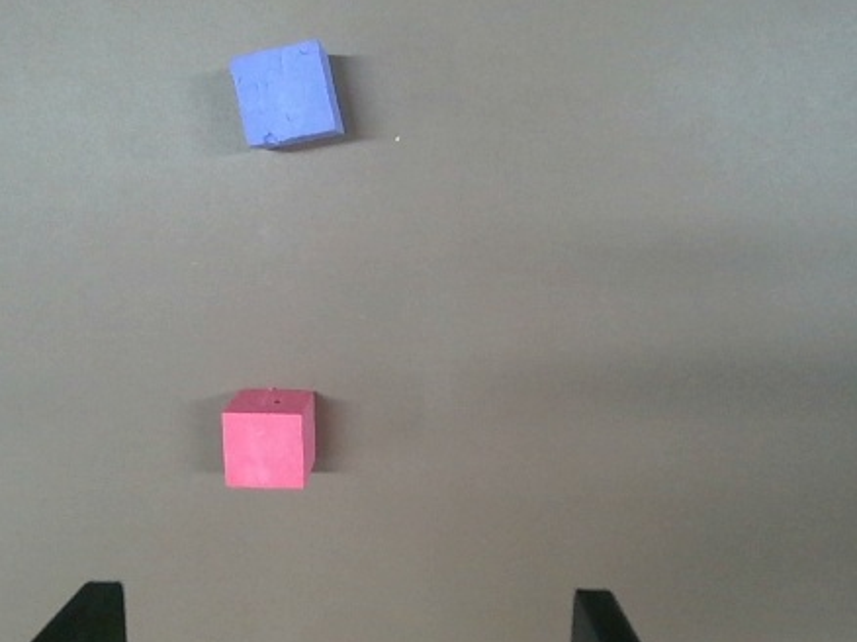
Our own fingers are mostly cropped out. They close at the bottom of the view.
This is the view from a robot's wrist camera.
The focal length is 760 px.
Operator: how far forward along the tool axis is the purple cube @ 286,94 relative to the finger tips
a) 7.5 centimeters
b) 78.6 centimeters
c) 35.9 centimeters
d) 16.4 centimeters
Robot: c)
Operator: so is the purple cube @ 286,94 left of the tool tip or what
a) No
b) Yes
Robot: b)
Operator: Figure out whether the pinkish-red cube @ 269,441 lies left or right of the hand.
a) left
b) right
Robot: a)
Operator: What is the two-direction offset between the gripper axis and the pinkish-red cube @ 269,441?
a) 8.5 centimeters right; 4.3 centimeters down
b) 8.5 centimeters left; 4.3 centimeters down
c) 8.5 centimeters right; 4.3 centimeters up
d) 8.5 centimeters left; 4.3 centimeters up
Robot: b)
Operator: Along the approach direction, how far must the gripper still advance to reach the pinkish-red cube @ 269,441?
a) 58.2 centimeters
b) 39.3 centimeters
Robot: b)
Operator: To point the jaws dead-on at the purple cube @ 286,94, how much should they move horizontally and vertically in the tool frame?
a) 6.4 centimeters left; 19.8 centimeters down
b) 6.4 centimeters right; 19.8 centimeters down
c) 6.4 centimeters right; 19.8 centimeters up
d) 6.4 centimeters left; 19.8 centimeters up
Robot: d)
